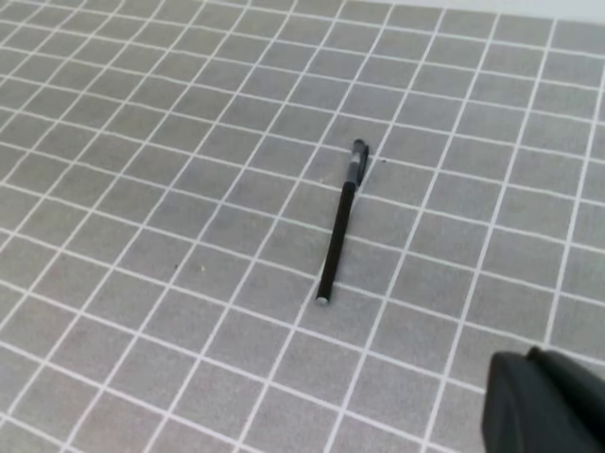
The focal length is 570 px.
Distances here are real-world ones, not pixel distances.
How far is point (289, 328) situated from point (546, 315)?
0.488 ft

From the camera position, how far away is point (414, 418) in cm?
30.6

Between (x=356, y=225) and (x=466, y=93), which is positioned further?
(x=466, y=93)

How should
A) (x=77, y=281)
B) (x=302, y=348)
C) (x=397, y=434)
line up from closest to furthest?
(x=397, y=434) → (x=302, y=348) → (x=77, y=281)

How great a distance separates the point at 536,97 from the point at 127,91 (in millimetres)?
331

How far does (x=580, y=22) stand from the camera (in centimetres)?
49.0

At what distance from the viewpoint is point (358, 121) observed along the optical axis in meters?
0.446

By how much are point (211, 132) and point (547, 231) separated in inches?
10.00

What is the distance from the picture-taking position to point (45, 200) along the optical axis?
422 millimetres

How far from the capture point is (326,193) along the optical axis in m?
0.405

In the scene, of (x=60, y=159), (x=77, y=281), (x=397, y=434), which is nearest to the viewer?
(x=397, y=434)

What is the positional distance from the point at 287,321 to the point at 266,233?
7.0 cm

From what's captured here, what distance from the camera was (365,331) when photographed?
0.339 m

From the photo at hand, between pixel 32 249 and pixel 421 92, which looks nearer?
pixel 32 249

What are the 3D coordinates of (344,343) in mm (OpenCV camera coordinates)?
(30, 58, 335)

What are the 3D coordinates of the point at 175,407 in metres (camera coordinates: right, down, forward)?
(-0.065, 0.091, 0.321)

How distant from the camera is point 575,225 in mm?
370

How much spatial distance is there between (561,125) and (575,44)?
97mm

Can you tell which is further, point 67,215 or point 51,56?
point 51,56

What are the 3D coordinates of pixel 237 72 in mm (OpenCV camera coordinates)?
(-47, -147, 494)

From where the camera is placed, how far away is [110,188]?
42.5 centimetres

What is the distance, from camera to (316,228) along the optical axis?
388 millimetres

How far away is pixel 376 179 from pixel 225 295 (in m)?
0.137
